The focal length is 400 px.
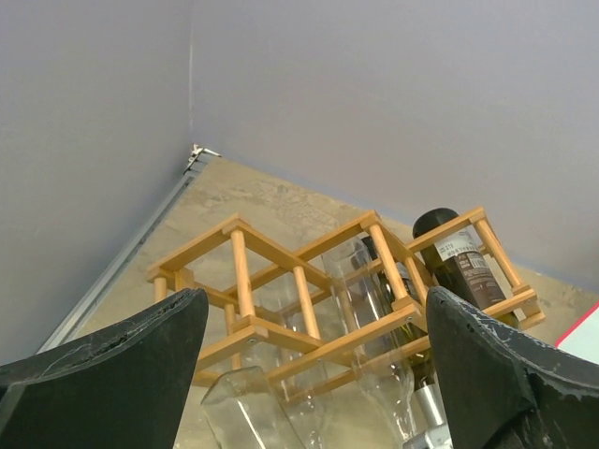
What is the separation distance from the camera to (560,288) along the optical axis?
0.75 m

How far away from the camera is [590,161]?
58.7cm

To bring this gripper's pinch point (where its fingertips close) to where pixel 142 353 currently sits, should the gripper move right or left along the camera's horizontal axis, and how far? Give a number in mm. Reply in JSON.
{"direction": "left", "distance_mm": 44}

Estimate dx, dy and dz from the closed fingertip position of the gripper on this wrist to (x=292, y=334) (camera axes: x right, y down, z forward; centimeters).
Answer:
(-1.2, 7.6, 22.7)

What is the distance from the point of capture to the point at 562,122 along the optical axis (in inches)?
22.19

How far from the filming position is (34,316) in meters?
0.53

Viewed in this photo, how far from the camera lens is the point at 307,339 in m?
0.40

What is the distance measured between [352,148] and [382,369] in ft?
1.36

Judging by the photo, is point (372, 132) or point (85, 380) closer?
point (85, 380)

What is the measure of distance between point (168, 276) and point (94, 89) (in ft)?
0.81

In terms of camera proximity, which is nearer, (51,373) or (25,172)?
(51,373)

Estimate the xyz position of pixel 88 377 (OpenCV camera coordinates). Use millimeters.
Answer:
(-40, 29, 79)

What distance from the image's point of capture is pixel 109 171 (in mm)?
586

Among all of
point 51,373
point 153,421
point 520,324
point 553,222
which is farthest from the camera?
point 553,222

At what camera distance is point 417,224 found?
1.847 feet

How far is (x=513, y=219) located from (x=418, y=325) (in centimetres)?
40.9

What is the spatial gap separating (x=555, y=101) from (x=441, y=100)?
161 millimetres

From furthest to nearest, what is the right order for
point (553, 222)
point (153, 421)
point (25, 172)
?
1. point (553, 222)
2. point (25, 172)
3. point (153, 421)

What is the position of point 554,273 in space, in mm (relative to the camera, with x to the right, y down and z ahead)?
(513, 99, 759)

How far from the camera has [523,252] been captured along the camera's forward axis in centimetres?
74.8

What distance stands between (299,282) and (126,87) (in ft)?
1.16

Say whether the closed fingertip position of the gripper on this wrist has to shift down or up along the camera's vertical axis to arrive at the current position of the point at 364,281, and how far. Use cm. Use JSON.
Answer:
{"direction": "down", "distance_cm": 4.6}

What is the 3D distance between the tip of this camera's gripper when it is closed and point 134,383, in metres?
0.07

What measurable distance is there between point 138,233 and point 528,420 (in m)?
0.69

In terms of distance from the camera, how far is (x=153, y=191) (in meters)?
0.73

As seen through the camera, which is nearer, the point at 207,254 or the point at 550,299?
the point at 207,254

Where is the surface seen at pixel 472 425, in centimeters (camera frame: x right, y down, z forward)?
(4.4, 5.1, 9.7)
